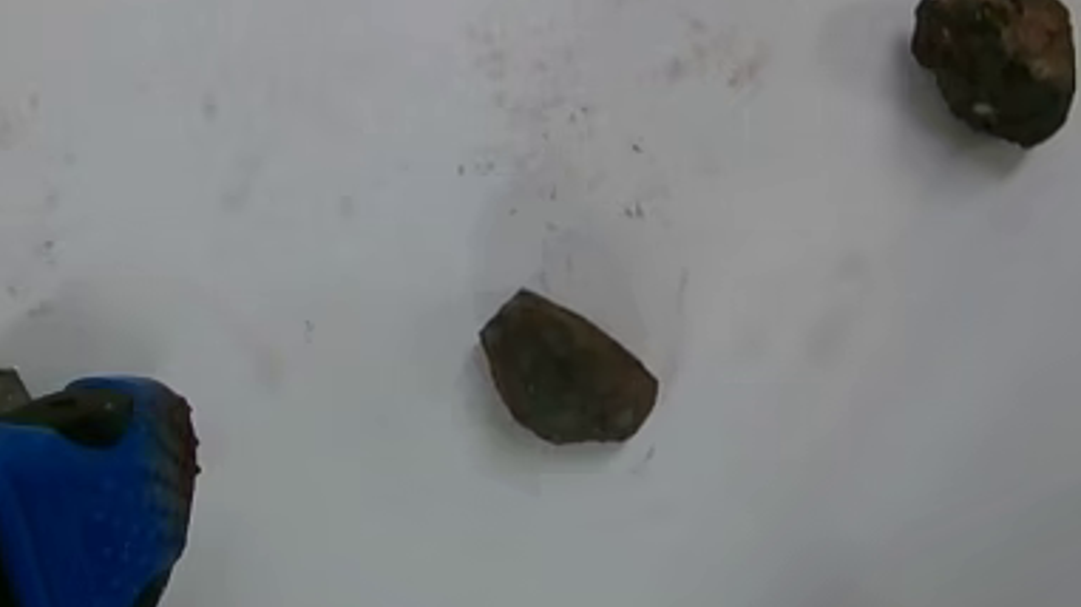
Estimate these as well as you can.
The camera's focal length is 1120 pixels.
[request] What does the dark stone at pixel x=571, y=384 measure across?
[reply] Looks like 1.8 centimetres.
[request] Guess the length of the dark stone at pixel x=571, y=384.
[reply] around 2.8 centimetres
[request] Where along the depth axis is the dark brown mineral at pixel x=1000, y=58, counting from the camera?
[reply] It's roughly 16.4 centimetres from the lens.
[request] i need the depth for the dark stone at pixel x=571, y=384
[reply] Maybe 16.8 centimetres.
